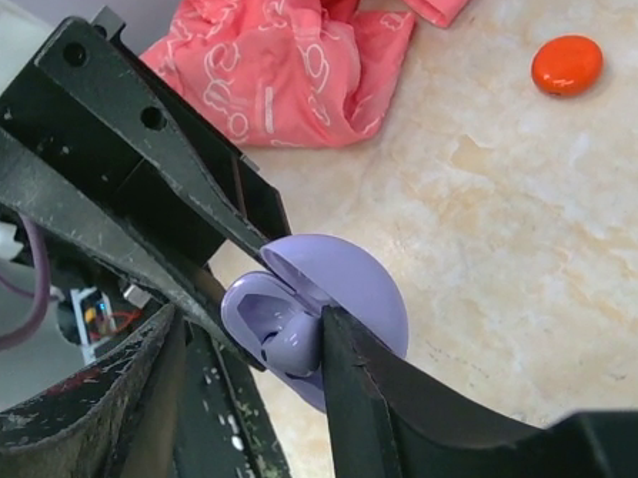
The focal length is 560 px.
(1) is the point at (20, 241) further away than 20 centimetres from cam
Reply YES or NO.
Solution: YES
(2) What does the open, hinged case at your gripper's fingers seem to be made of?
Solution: Smooth plastic
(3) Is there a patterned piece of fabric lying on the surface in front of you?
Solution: Yes, there is.
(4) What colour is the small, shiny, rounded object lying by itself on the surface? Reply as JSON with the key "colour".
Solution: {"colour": "orange"}
